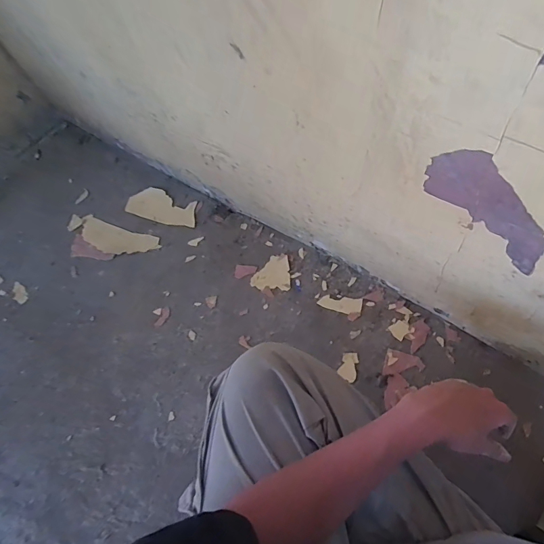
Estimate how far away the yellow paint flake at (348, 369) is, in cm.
70.0
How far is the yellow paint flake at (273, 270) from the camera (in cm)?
80.5
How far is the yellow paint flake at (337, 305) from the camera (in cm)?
75.6
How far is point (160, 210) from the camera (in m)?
0.917
